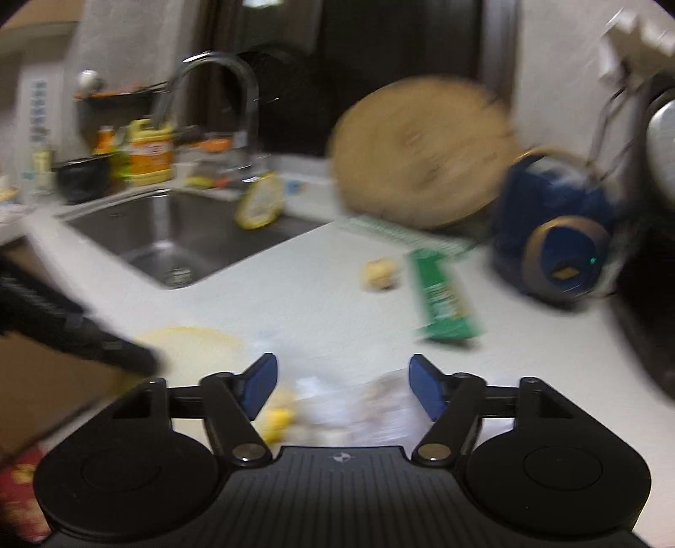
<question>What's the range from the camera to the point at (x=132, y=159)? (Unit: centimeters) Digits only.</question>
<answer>81.3</answer>
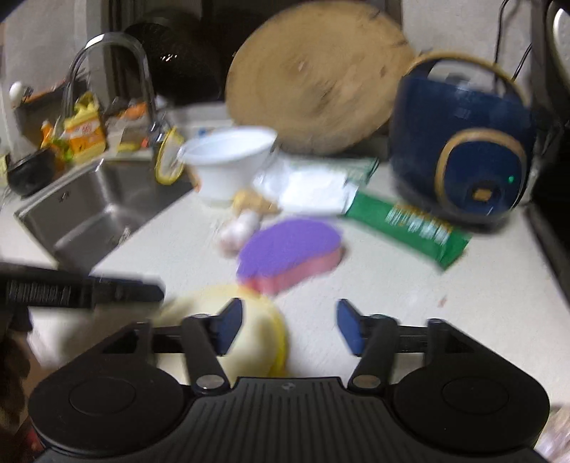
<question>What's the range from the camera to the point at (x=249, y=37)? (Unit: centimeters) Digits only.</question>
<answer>45.0</answer>
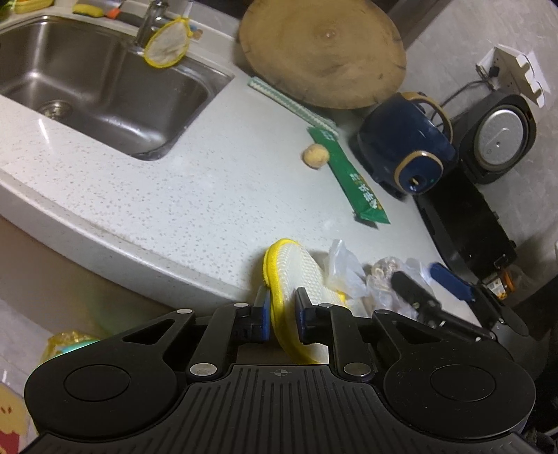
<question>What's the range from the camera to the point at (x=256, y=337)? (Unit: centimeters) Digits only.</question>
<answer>10.0</answer>
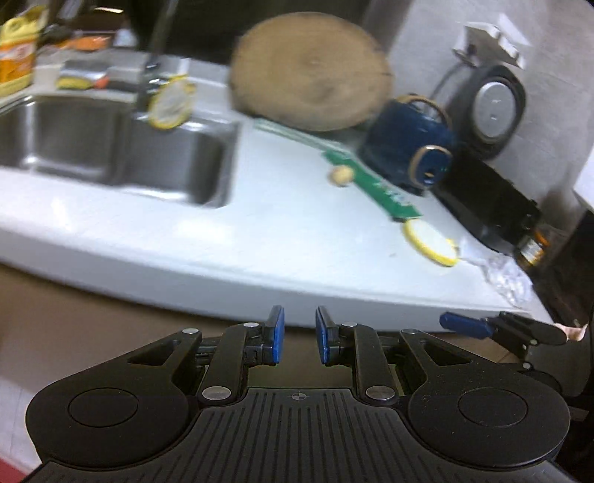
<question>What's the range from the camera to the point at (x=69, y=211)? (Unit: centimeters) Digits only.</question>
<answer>19.8</answer>
